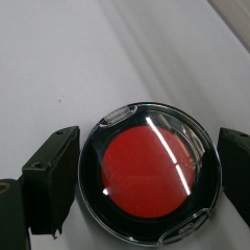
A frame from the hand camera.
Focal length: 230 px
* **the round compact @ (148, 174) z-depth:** 8.2 centimeters
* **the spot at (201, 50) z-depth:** 12.9 centimeters
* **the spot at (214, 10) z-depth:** 14.0 centimeters
